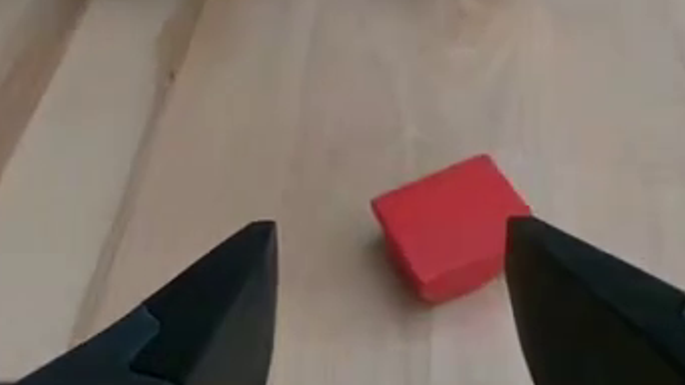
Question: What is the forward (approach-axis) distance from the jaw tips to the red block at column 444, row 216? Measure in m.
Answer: ~0.064 m

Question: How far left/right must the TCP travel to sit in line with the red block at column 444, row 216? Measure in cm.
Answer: 2.3 cm right

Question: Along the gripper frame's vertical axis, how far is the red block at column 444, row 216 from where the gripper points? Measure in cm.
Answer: 2.7 cm down

